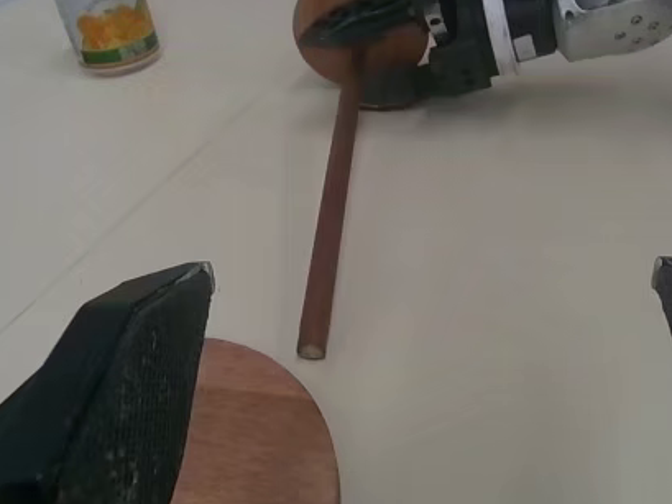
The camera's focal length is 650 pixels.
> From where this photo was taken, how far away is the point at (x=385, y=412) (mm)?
238 millimetres
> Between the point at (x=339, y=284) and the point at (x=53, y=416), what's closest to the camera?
The point at (x=53, y=416)
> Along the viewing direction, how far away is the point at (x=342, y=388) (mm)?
249 millimetres
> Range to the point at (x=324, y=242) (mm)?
292 millimetres
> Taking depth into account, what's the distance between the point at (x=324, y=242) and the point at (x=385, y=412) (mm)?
86 millimetres
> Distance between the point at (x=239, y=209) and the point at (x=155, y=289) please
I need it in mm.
268 millimetres
